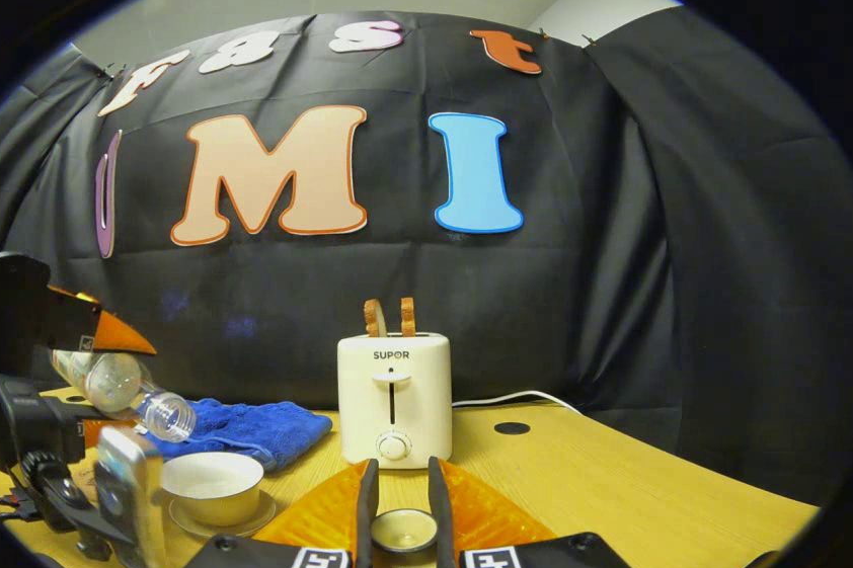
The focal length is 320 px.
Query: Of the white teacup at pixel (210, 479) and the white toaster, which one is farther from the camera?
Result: The white toaster.
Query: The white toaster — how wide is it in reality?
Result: 126 mm.
